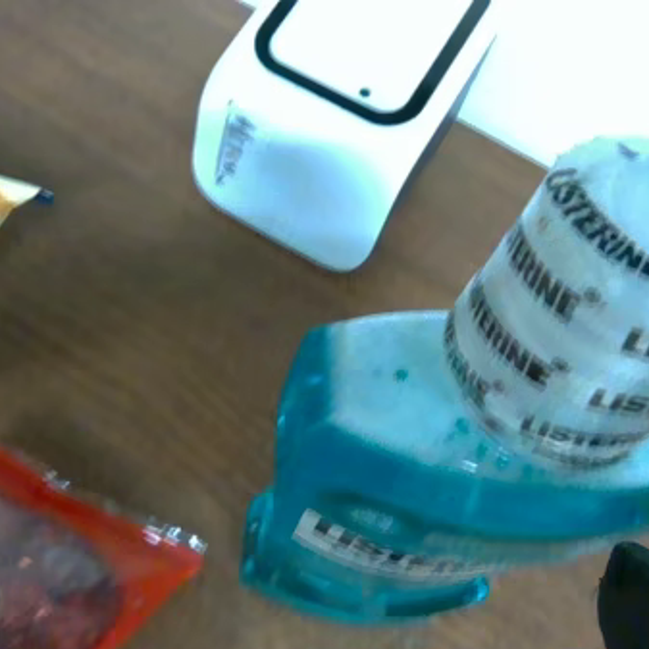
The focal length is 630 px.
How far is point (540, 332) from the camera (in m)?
0.077
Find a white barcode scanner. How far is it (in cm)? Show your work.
Location: (341, 76)
Opposite edges: (237, 36), (430, 149)
Span in pixels = sqrt((430 - 237)^2 + (149 - 36)^2) = 224 px
Actual span: about 9.0 cm
Depth = focal length * actual span / span in pixels = 630 * 9.0 / 224 = 25.3 cm
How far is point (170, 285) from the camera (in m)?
0.265
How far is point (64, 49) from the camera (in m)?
0.334
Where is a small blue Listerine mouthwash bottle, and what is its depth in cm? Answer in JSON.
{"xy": [486, 449], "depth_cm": 9.7}
